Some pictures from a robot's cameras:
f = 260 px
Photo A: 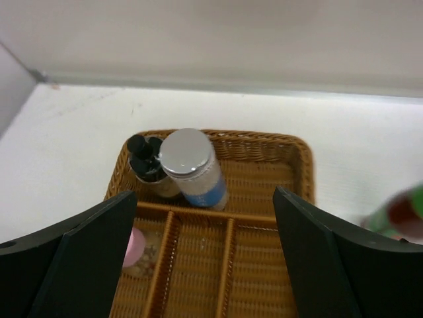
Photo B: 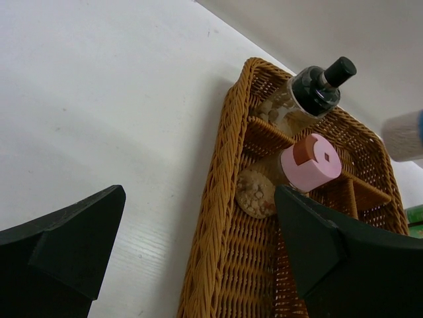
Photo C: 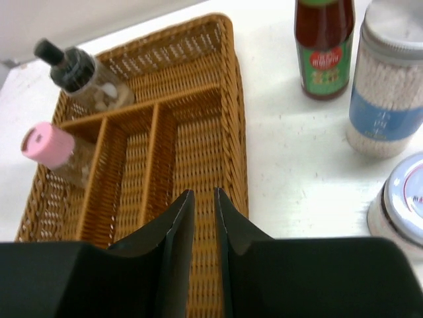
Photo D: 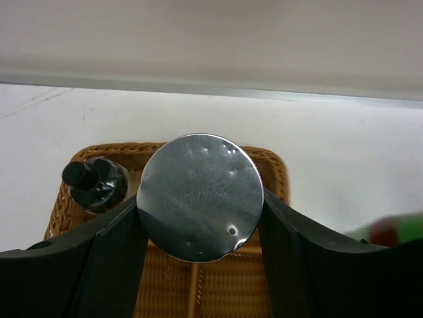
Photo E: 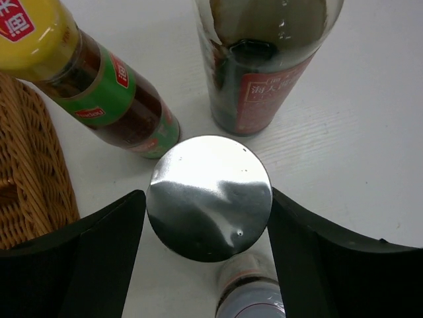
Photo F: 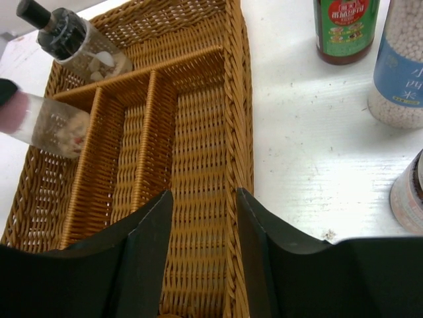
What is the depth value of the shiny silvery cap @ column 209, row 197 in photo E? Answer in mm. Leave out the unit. 108
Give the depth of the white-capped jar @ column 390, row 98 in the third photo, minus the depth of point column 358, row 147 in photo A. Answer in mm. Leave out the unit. -237
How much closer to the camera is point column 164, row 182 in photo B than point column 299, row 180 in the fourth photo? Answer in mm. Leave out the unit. 99
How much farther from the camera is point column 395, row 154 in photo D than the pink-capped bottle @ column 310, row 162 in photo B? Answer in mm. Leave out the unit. 154
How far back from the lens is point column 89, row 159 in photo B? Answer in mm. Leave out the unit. 250
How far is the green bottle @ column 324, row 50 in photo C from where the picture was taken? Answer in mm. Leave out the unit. 237
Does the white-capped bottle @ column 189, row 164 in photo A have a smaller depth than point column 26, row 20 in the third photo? Yes.
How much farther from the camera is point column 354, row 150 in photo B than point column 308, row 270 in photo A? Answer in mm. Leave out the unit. 360
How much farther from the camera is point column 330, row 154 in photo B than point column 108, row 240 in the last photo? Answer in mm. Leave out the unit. 165
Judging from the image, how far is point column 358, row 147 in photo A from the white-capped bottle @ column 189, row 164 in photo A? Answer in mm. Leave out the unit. 298
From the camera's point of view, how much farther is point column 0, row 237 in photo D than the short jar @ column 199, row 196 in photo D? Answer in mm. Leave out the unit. 264
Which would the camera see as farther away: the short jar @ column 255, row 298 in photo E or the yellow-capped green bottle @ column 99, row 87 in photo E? short jar
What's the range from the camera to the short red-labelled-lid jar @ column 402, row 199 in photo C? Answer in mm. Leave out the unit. 158
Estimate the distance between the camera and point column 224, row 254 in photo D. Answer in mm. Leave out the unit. 111
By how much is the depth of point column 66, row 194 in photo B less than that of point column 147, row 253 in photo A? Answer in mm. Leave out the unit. 147
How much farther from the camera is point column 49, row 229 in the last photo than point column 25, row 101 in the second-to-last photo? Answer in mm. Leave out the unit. 92
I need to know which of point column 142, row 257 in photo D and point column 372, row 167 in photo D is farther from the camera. point column 372, row 167 in photo D
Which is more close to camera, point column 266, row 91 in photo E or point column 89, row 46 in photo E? point column 89, row 46 in photo E
